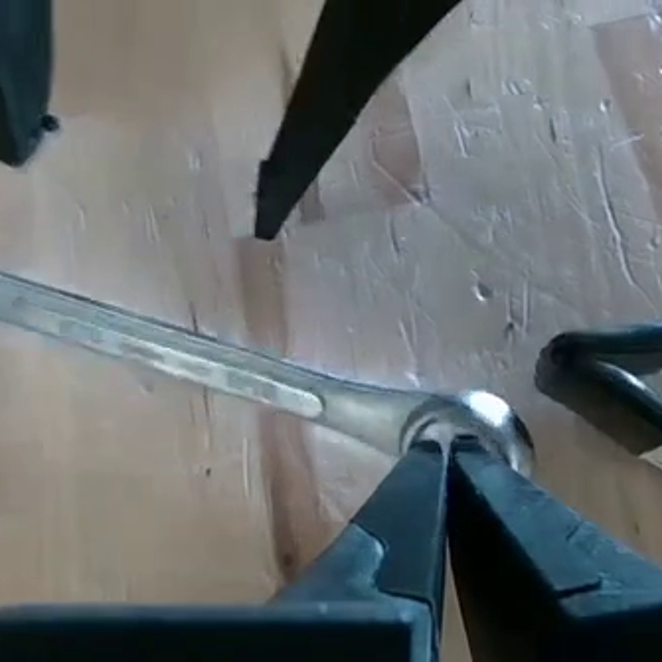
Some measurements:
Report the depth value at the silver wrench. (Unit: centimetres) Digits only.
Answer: 12.9
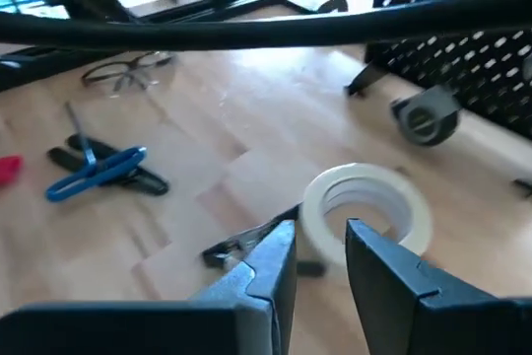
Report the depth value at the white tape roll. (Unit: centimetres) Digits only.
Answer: 32.9
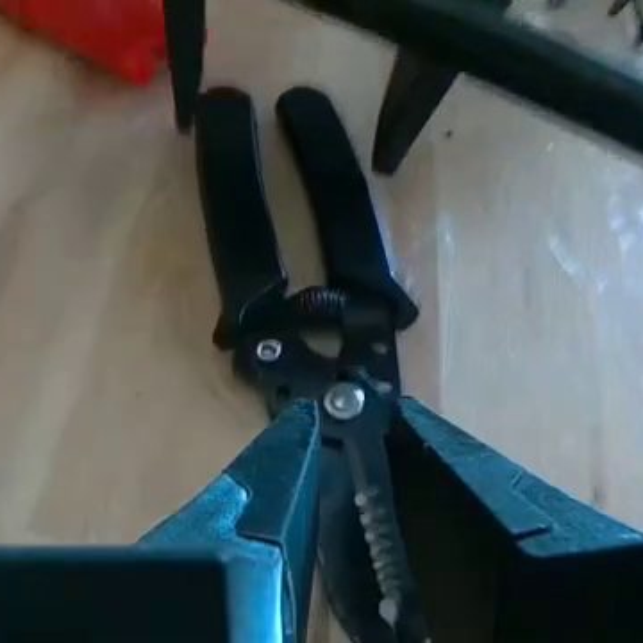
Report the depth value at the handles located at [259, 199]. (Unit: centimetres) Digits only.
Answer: 16.1
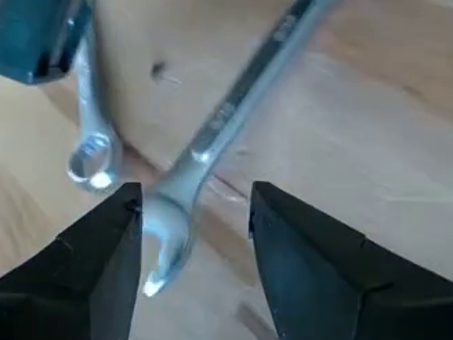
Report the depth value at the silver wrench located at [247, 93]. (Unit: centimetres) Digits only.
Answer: 15.1
